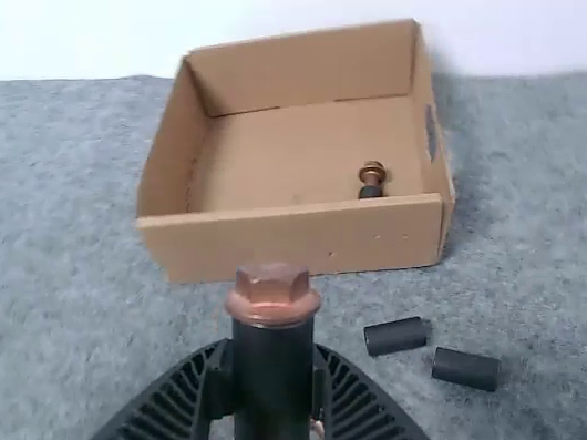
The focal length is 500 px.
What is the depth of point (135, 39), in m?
0.493
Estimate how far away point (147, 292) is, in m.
0.361
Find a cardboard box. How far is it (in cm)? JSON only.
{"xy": [273, 122], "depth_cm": 44.0}
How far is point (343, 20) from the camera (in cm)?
43.1
